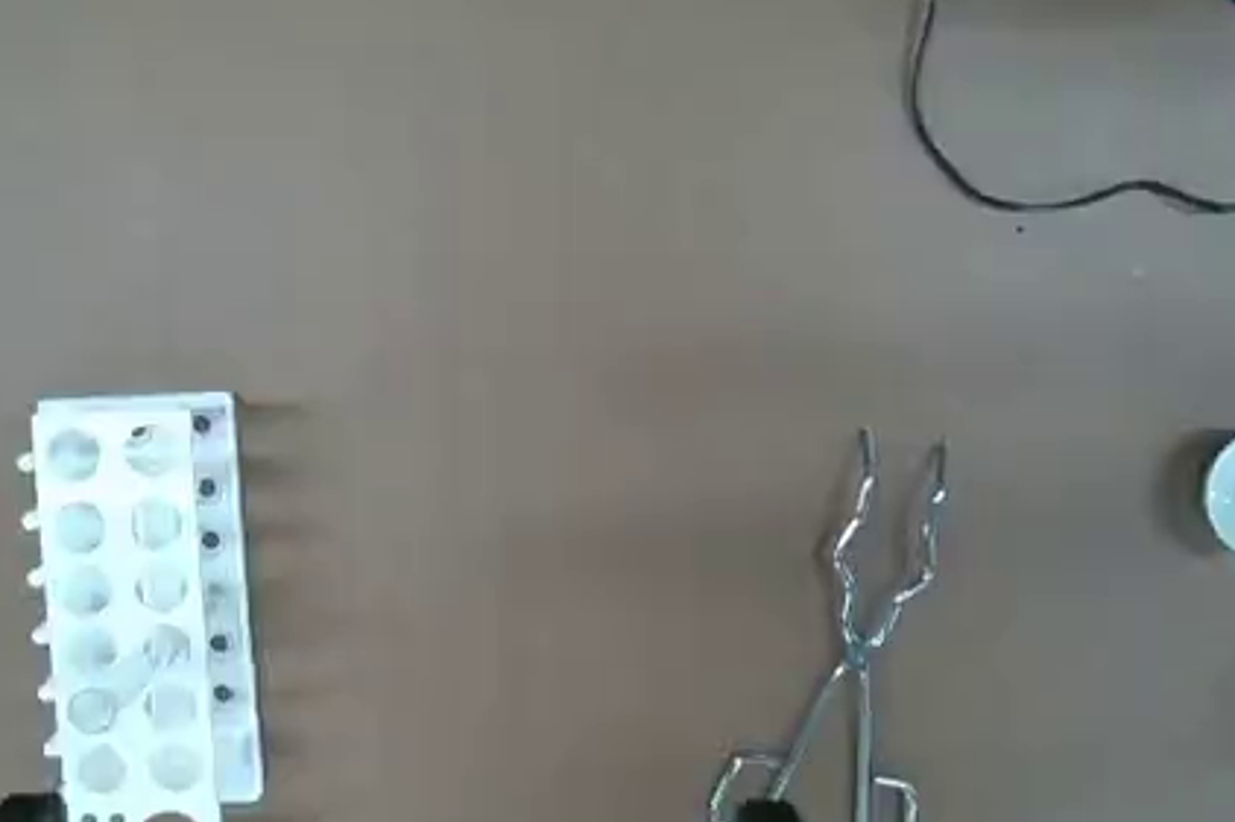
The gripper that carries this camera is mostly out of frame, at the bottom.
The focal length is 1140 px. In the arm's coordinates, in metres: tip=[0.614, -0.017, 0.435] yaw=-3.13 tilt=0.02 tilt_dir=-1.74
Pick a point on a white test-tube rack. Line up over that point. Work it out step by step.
White test-tube rack: at (133, 639)
Spot straight below the gripper: (465, 456)
Error right in the picture ≈ -0.146 m
Error up in the picture ≈ -0.070 m
Picture right, in the arm's axes = (cos(yaw), sin(yaw)) = (cos(-3.13), sin(-3.13)) = (-1.000, -0.012)
Picture up, in the arm's axes = (-sin(yaw), cos(yaw)) = (0.012, -1.000)
Move = error right × picture right + error up × picture up = -0.146 × (-1.000, -0.012) + (-0.070) × (0.012, -1.000) = (0.145, 0.072) m
Target = tip + move = (0.614, -0.017) + (0.145, 0.072) = (0.759, 0.055) m
Distance to move = √(0.145² + 0.072²) = 0.162 m
Already lined up (within 0.02 m)? 0.162 ≥ 0.02, so no
